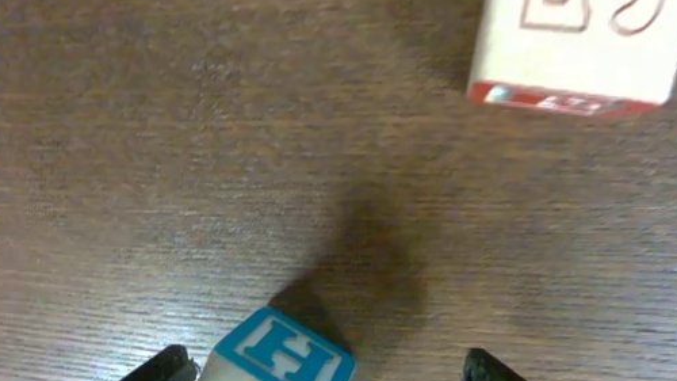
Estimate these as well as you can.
- Find the distance between the surface at [297, 216] and the camera.
(1) 12cm (2) 8cm (3) 26cm (4) 17cm
- (1)
- I need to know which is nearer the camera, the surface at [133, 246] or the surface at [458, 102].
(1) the surface at [133, 246] (2) the surface at [458, 102]
- (2)
- Checking: how far is the surface at [297, 216] from the surface at [35, 175]?
(1) 9cm (2) 18cm
- (1)
- Check: the surface at [35, 175] nearer than 6cm to camera?
(1) No (2) Yes
- (1)
- What is the Euclidean distance between the surface at [649, 182] and the surface at [133, 246]?
(1) 23cm (2) 14cm
- (2)
